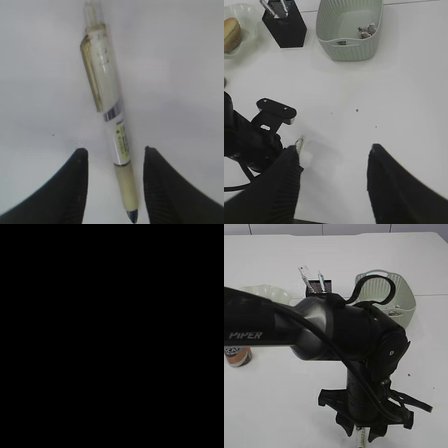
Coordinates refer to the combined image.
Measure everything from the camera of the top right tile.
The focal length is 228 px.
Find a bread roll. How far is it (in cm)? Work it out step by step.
Pixel: (226, 34)
Edge pixels: (226, 20), (226, 51)
Apparent span = 51 - 20 = 31 px
Physical span ~ 9.2 cm
Distance from the camera = focal length * physical span / apparent span = 228 * 9.2 / 31 = 67.7 cm
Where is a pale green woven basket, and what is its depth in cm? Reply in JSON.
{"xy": [349, 30], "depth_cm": 64.2}
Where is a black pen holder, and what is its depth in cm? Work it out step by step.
Pixel: (285, 25)
Edge pixels: (269, 31), (301, 16)
Apparent span = sqrt((301 - 269)**2 + (31 - 16)**2) = 35 px
Physical span ~ 9.6 cm
Distance from the camera = focal length * physical span / apparent span = 228 * 9.6 / 35 = 62.5 cm
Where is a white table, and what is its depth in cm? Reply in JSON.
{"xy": [426, 93], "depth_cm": 50.6}
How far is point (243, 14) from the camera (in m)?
0.748
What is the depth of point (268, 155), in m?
0.361
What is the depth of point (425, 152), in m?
0.452
